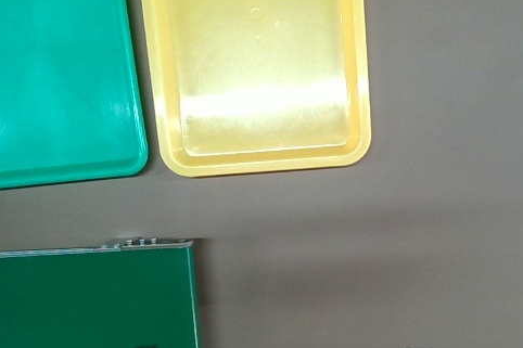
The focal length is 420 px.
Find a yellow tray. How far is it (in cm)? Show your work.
Position in the image: (254, 26)
Opposite edges: (150, 61), (365, 49)
Apparent span = sqrt((365 - 150)**2 + (61 - 49)**2) = 215 px
True span ~ 26.4 cm
Depth = focal length * true span / apparent span = 420 * 26.4 / 215 = 51.6 cm
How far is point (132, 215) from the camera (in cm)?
55.7
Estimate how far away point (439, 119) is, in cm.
55.1
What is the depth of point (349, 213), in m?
0.564
